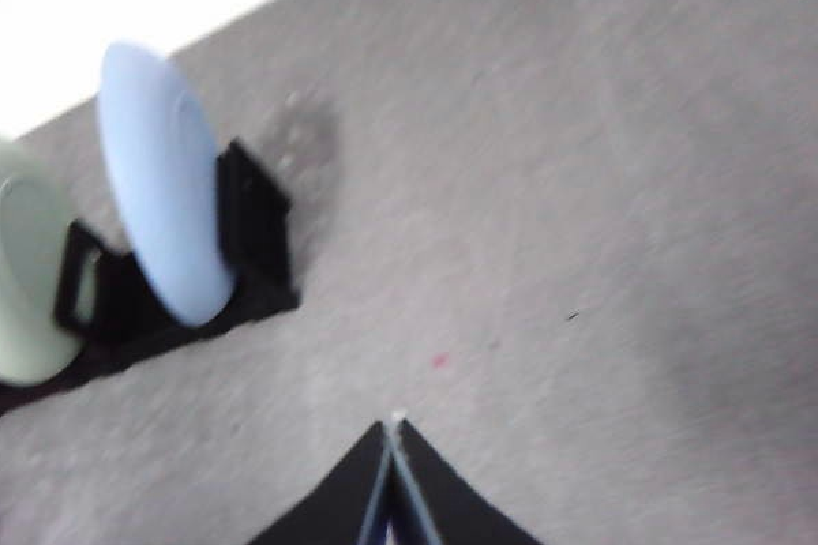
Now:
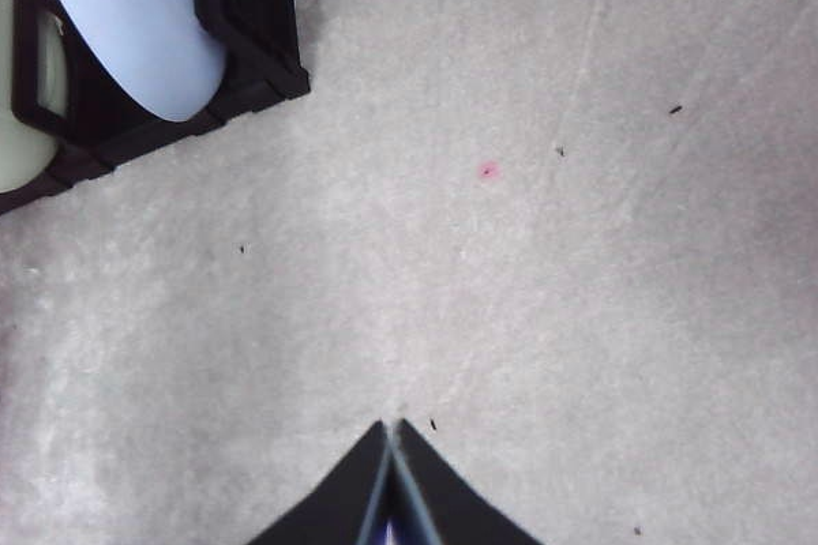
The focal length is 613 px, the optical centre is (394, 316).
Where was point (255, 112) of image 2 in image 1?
[254, 322]
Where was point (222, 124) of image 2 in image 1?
[226, 332]
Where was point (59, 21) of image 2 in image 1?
[98, 253]
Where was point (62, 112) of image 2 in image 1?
[88, 323]
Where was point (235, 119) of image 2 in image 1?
[237, 327]
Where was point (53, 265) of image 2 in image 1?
[57, 450]
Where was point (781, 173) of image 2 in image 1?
[650, 359]
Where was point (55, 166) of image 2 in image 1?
[75, 366]
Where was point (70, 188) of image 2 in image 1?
[82, 385]
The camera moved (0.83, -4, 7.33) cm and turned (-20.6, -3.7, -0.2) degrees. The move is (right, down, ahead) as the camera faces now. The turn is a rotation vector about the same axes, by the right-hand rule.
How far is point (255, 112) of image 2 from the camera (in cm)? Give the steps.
In image 1: (254, 322)
Lens distortion: small
With the camera's turn undone = (254, 322) rotated by (20.6, 3.7, 0.2) degrees = (288, 93)
Parallax in x = 288 − 255 = 33 px
Pixels from centre = 288 − 394 = -106 px
Depth = (focal length × move right − pixels from centre × move ahead) / parallax = (613 × 0.83 − (-106) × 7.33) / 33 = (508.79 − (-776.98)) / 33 = 1285.77 / 33 = 39.0 cm
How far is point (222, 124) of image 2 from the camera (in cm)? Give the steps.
In image 1: (226, 332)
Lens distortion: small
With the camera's turn undone = (226, 332) rotated by (20.6, 3.7, 0.2) degrees = (260, 105)
Parallax in x = 260 − 222 = 38 px
Pixels from centre = 260 − 394 = -134 px
Depth = (focal length × move right − pixels from centre × move ahead) / parallax = (613 × 0.83 − (-134) × 7.33) / 38 = (508.79 − (-982.22)) / 38 = 1491.01 / 38 = 39.2 cm
